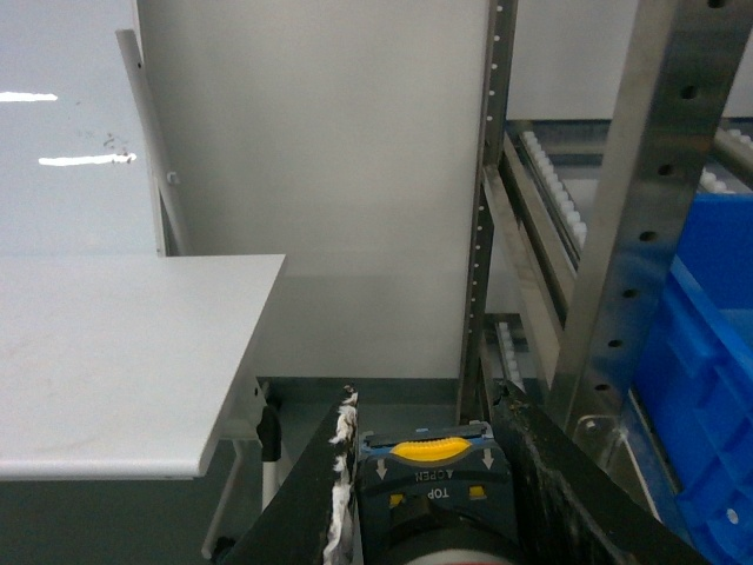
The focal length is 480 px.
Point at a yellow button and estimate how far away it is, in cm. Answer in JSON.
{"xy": [438, 450], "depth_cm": 8.5}
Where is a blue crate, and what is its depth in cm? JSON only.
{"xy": [694, 379], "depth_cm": 38.7}
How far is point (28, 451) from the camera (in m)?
0.535
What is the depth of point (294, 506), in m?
0.066
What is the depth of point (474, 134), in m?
1.096
